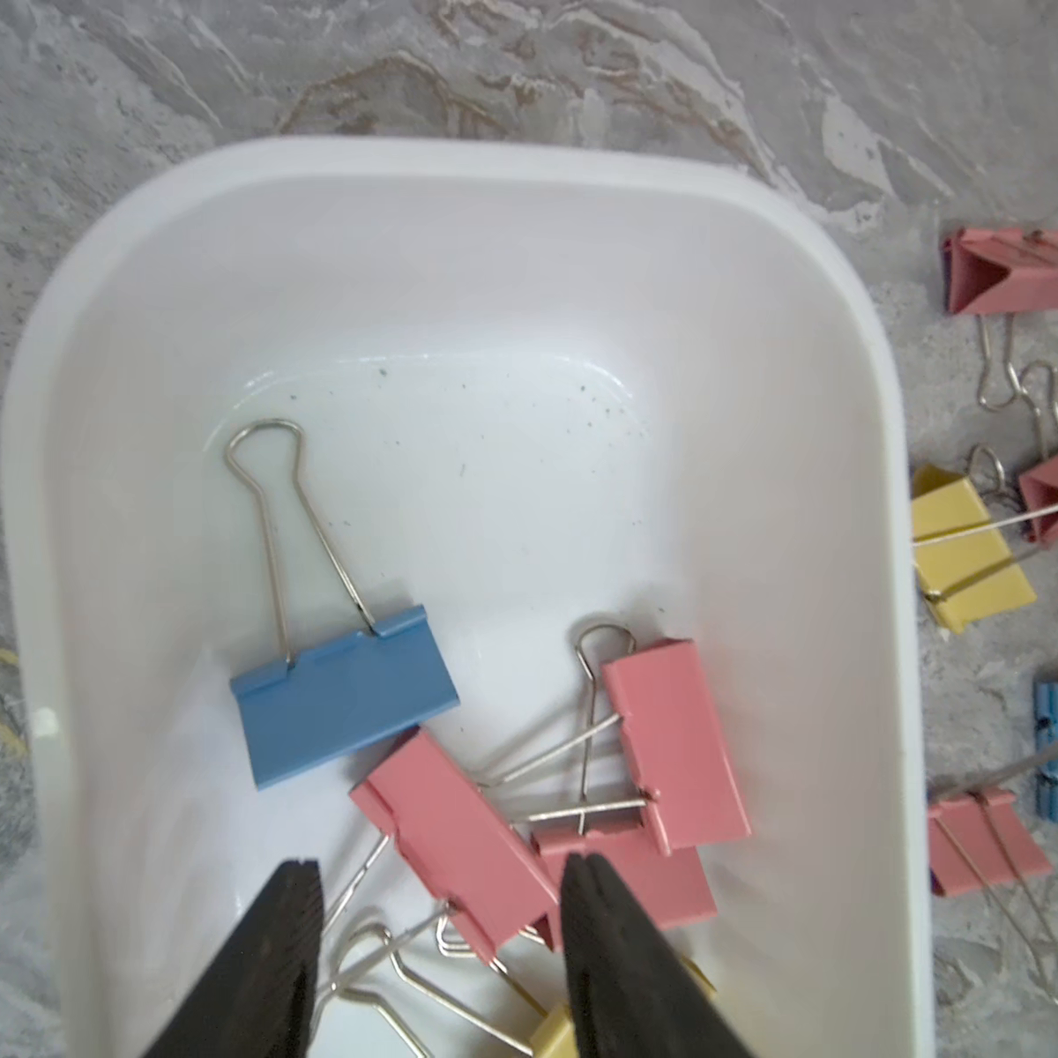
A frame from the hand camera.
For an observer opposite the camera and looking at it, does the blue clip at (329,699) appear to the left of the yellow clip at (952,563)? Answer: no
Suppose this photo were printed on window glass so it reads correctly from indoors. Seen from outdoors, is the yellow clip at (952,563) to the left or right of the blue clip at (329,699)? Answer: left
